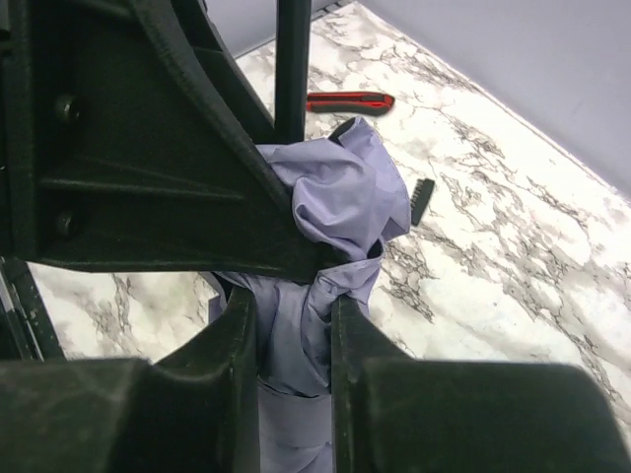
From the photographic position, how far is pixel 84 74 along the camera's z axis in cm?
8.8

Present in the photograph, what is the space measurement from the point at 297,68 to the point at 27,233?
0.085 metres

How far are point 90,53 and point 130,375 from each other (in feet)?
0.264

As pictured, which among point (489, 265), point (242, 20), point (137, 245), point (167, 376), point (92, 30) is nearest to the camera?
point (167, 376)

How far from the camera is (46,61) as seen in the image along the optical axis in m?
0.079

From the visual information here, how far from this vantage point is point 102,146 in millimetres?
97

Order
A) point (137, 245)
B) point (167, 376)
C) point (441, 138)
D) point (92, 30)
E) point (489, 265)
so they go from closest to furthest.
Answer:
1. point (167, 376)
2. point (92, 30)
3. point (137, 245)
4. point (489, 265)
5. point (441, 138)

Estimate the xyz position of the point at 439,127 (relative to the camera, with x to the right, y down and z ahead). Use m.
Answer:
(0.187, -0.172, 0.597)

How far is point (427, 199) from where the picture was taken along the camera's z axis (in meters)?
0.533

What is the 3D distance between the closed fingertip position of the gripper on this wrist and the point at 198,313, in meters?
0.364

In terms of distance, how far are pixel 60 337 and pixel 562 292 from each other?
24.32 inches

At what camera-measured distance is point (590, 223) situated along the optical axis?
0.512m

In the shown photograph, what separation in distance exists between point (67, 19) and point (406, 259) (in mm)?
456

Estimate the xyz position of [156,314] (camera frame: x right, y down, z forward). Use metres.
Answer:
(-0.201, 0.095, 0.478)

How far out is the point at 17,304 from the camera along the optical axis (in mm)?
493

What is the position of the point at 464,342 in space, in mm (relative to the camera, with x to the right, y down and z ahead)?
(171, 121, 448)

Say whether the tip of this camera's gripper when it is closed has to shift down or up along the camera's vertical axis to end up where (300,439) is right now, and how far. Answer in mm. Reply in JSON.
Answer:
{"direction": "down", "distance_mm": 55}

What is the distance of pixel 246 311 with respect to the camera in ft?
0.361

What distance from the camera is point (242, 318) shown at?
0.342 ft

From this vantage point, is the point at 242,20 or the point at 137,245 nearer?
the point at 137,245

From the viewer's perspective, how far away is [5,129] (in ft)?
0.261

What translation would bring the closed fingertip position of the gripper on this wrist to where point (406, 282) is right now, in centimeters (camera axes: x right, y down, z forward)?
(11.7, 3.5, 33.5)

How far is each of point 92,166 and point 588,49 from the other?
58.8cm

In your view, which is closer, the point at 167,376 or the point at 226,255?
the point at 167,376

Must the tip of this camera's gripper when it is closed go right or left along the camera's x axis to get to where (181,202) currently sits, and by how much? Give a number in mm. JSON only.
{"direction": "left", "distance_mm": 32}

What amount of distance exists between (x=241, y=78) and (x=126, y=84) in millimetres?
43

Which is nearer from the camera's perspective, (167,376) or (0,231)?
(167,376)
